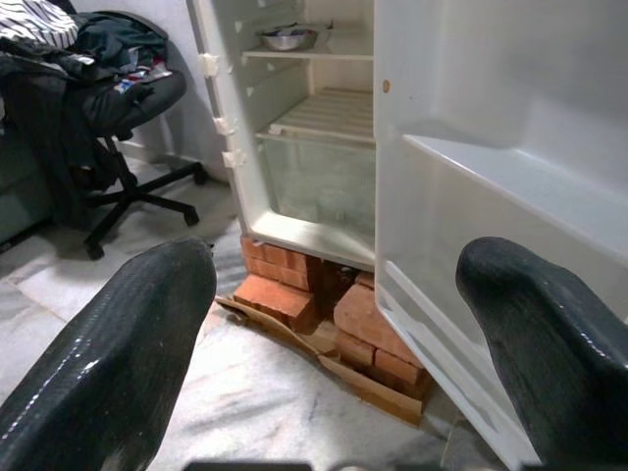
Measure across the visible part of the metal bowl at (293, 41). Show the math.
Actual span ~ 10.9 cm
Endpoints: (263, 44), (316, 39)
Span in pixels = sqrt((316 - 263)**2 + (44 - 39)**2) = 53 px
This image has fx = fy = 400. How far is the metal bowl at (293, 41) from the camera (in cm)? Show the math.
Depth = focal length * actual span / span in pixels = 400 * 10.9 / 53 = 82.3 cm
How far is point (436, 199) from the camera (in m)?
0.48
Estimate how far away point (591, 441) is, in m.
0.06
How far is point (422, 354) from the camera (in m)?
0.63
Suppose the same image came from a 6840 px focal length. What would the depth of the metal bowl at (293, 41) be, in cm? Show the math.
Depth = focal length * actual span / span in pixels = 6840 * 10.9 / 53 = 1406.7 cm
